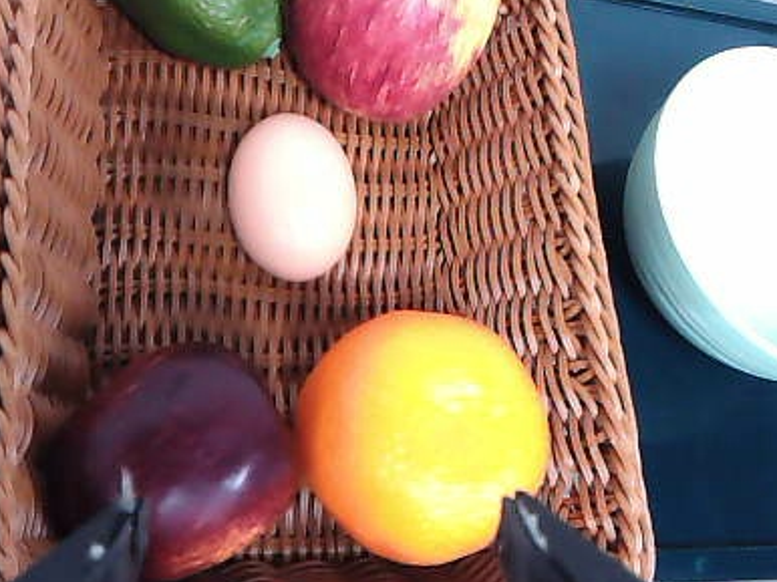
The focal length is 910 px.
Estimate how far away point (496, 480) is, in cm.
26.2
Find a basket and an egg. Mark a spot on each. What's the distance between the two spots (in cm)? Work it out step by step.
Basket: pixel (107, 252), depth ≈ 30.7 cm
Egg: pixel (290, 194), depth ≈ 29.5 cm
Difference across the image ≈ 6.5 cm
Depth difference = 30.7 - 29.5 = 1.2 cm
Distance = √(difference across the image² + depth difference²) = √(6.5² + 1.2²) = 6.6 cm
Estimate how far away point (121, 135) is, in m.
0.326
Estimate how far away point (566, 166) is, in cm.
31.6
